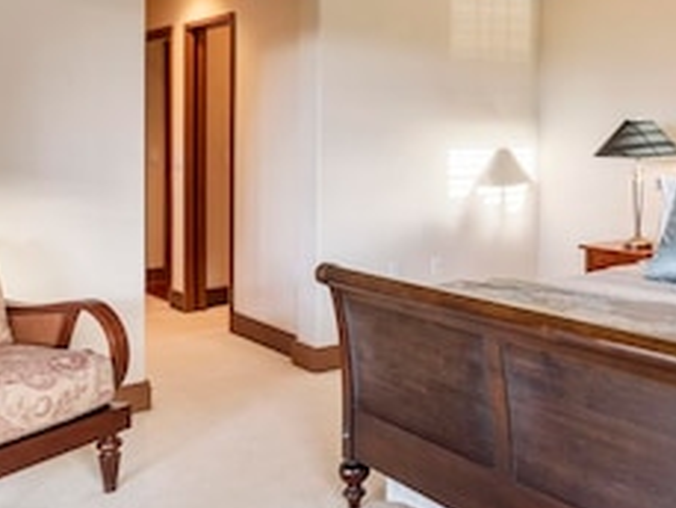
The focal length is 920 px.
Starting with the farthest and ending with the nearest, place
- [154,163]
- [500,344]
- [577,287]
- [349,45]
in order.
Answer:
[154,163] → [349,45] → [577,287] → [500,344]

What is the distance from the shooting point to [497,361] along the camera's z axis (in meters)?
2.79

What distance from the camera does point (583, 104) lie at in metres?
5.74

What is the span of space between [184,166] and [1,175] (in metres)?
2.91

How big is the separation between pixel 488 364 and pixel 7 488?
2.11 m

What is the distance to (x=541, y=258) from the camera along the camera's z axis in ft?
20.4

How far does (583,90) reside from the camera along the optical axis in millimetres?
5721

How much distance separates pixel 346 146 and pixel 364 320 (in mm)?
2088

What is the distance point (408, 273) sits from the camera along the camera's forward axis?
572 centimetres

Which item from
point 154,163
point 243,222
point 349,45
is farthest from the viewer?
point 154,163

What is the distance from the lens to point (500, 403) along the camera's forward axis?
9.24 feet

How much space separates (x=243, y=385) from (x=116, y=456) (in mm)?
1423

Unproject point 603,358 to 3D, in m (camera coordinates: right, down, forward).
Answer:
(0.69, 0.27, 2.33)

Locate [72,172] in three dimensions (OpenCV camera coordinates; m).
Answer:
(-1.19, -0.40, 4.57)

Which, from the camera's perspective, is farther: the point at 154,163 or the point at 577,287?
the point at 154,163

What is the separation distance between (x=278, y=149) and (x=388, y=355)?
2.61 m

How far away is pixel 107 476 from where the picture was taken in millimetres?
3843

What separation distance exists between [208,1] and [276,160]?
4.93 ft

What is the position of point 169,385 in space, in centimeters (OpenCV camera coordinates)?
(-84, 66, 527)

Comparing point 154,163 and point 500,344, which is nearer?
point 500,344

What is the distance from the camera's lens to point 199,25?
6665 mm

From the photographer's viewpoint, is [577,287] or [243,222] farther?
[243,222]

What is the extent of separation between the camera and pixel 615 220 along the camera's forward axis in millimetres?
5632
